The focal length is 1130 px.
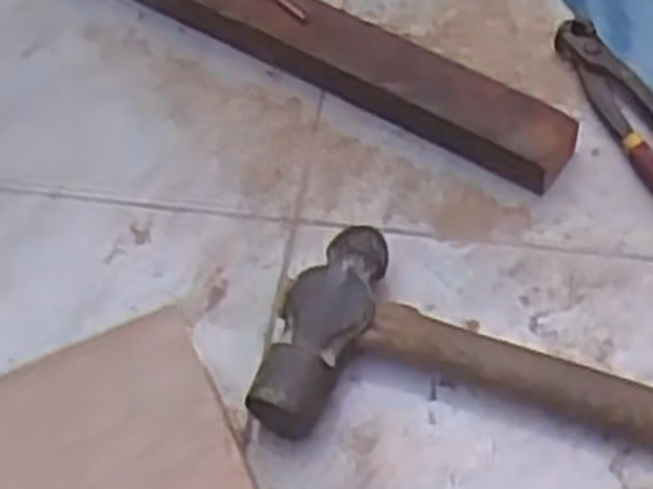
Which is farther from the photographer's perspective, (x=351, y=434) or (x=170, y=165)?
(x=170, y=165)

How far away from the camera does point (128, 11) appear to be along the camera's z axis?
76.3cm

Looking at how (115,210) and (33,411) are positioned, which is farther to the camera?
(115,210)

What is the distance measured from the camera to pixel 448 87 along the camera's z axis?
669 mm

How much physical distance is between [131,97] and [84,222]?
3.75 inches

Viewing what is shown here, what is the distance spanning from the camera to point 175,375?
532 millimetres

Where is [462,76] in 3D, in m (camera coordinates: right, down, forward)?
(0.082, -0.102, 0.674)

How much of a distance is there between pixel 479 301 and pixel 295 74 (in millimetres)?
195

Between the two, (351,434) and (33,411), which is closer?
(33,411)

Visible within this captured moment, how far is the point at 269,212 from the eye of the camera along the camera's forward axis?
0.67 metres

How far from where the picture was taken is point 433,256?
0.65 m

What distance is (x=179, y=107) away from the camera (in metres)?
0.71

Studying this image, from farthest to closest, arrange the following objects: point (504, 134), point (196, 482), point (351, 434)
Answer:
point (504, 134), point (351, 434), point (196, 482)

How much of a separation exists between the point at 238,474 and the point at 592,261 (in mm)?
249

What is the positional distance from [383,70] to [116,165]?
172 mm

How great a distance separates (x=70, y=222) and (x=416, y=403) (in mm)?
233

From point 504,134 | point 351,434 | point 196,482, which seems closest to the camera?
point 196,482

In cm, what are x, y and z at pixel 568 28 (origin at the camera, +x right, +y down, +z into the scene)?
(15.6, -13.9, 71.3)

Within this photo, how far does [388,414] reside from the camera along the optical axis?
0.60 meters

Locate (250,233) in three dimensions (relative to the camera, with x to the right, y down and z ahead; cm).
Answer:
(-4.4, -0.6, 66.3)

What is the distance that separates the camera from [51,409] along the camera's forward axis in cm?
52.8

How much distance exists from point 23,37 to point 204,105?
13.9 centimetres

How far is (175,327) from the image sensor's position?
0.55 m
